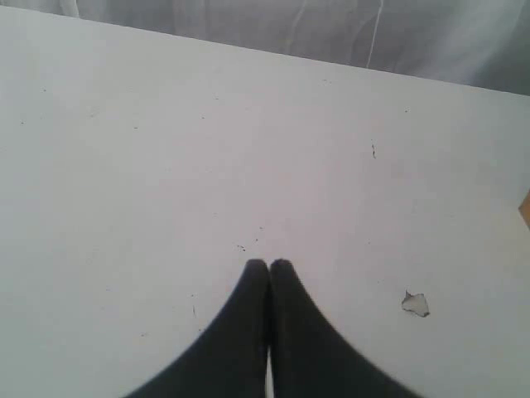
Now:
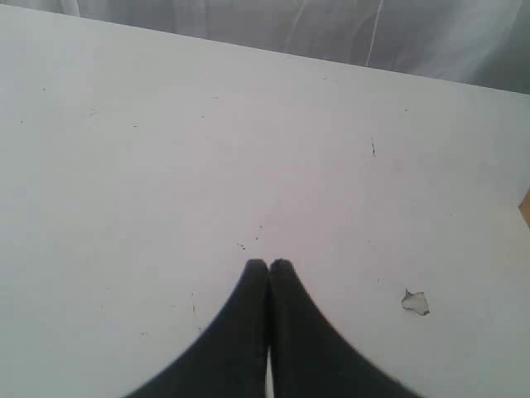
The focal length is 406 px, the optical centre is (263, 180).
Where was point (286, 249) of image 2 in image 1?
[286, 251]
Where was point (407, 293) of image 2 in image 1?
[407, 295]
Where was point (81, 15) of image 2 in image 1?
[80, 16]
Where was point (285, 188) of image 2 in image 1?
[285, 189]
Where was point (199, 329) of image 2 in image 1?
[199, 330]
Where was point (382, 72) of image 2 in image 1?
[382, 74]
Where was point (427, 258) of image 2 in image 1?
[427, 260]
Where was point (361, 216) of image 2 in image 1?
[361, 218]
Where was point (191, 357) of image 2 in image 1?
on the gripper
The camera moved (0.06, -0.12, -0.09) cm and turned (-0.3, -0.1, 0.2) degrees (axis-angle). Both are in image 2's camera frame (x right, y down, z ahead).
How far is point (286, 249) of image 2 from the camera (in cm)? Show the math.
Same point in image 1: (286, 251)
Lens distortion: small
Corrected for the turn = (286, 251) rotated by (0.3, 0.1, -0.2) degrees = (287, 249)
Parallax in x = 287 - 286 = 1 px, too small to triangulate
Depth by eye ≈ 33.0 cm
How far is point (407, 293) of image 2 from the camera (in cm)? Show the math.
Same point in image 1: (407, 295)
Lens distortion: small
Corrected for the turn = (407, 295) rotated by (0.3, 0.1, -0.2) degrees = (408, 292)
Parallax in x = 408 - 407 = 1 px, too small to triangulate
Depth by eye ≈ 31.0 cm
